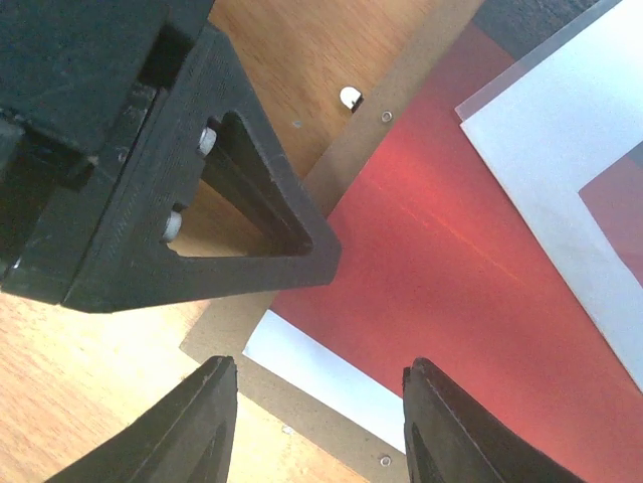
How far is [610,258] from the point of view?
0.16 metres

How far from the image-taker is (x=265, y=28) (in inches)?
5.87

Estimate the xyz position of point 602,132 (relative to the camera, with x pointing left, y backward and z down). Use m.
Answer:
(-0.114, -0.158, -0.043)

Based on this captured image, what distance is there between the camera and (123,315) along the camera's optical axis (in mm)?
148

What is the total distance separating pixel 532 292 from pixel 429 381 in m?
0.10

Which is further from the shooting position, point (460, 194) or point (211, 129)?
point (460, 194)

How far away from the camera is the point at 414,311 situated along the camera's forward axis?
154 millimetres

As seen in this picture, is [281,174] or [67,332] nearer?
[281,174]

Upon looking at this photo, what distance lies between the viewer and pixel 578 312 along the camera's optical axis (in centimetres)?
16.0

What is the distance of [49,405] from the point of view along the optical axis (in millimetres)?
147

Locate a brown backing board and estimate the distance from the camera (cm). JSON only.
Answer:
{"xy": [332, 428], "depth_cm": 15.3}

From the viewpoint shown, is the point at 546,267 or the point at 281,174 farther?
the point at 546,267

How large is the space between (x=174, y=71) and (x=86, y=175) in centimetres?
2.7

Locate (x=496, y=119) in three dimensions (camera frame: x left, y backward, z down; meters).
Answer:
(-0.070, -0.154, -0.047)

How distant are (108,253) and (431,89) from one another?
13.1 centimetres

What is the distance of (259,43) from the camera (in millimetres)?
149

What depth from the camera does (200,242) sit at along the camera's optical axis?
150 millimetres

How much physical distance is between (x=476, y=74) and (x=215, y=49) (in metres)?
0.11

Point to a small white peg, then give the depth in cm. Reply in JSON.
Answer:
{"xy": [350, 97], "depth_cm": 15.2}
